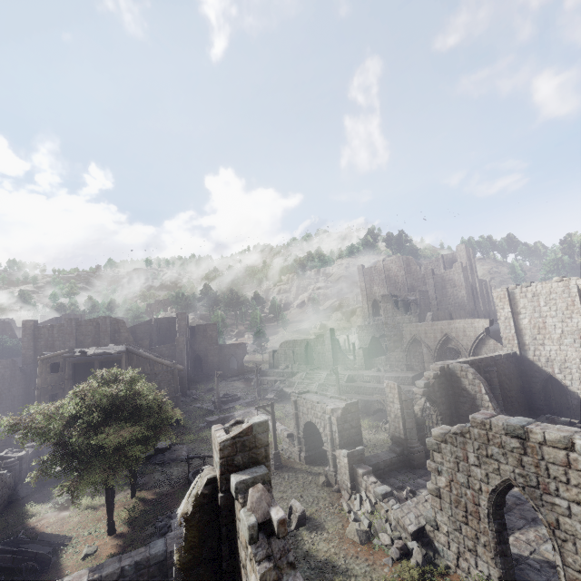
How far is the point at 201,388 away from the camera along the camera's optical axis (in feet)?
160

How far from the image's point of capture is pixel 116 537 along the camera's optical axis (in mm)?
15117

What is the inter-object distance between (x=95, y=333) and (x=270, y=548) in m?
45.5

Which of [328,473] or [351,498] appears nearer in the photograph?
[351,498]

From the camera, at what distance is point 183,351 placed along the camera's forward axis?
43844 mm

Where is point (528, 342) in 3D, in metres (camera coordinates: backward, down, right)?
(-26.41, 4.74, 21.66)

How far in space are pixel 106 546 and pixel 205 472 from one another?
504 inches

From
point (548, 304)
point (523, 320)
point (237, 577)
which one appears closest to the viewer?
point (237, 577)

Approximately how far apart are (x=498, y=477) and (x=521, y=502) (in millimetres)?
7865

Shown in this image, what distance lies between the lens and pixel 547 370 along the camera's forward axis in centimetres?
2517

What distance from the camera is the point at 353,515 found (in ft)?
49.6

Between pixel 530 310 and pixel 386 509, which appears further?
pixel 530 310

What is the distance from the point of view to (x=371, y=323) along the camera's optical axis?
5925cm

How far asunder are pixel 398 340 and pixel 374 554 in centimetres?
3876

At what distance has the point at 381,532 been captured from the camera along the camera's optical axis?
551 inches

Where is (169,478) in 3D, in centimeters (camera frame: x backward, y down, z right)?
(-2147, 1392, -896)

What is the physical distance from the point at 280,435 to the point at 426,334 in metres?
20.9

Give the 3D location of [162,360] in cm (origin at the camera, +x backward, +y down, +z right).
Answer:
(-3300, 799, -1459)

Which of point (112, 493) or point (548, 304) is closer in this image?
point (112, 493)

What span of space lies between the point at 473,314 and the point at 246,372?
144 feet

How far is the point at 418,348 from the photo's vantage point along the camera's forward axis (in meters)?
36.4

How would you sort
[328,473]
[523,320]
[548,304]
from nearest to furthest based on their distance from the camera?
[328,473] → [548,304] → [523,320]

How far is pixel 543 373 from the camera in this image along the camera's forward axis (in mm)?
25484
